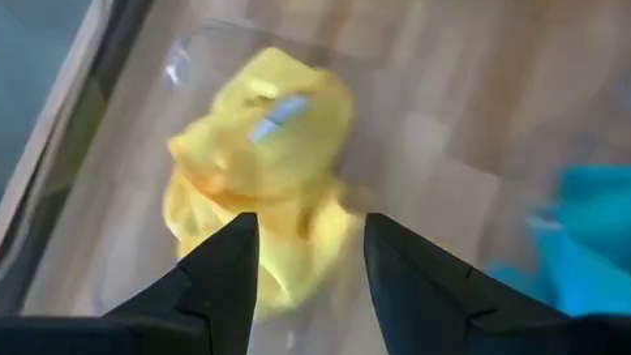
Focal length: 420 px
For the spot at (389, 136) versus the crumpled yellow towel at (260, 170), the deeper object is the spot at (389, 136).
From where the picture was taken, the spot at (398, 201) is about 11.4 in away.
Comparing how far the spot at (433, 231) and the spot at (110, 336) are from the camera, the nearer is the spot at (110, 336).
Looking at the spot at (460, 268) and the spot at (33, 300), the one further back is the spot at (33, 300).
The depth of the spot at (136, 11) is 11.6 in.
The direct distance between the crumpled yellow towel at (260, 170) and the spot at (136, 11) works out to 6.9 in.
